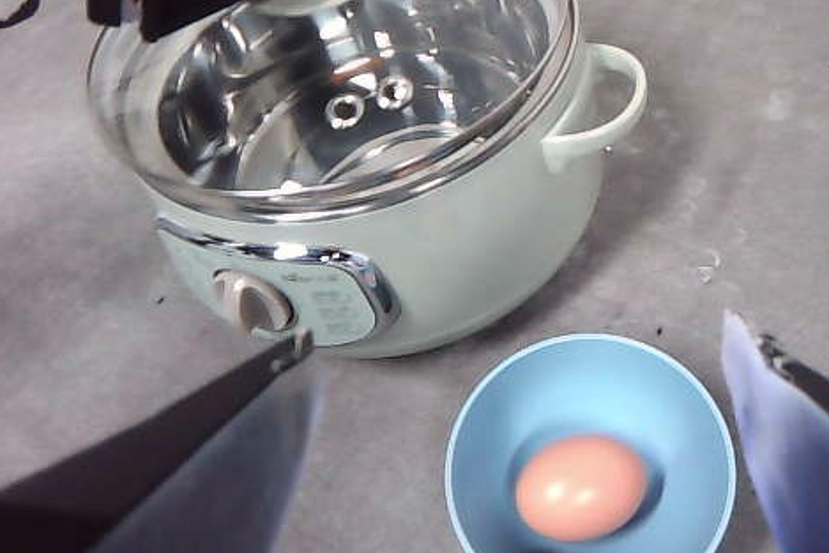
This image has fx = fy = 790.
1. Width of the egg at (580, 488) please.
0.058 metres.
2. Could you work out the distance between the blue plate at (683, 454) and the steamer at (479, 234)?
0.136 metres.
3. What's the z-distance of the lid at (425, 6) from the camera?
0.468 metres.
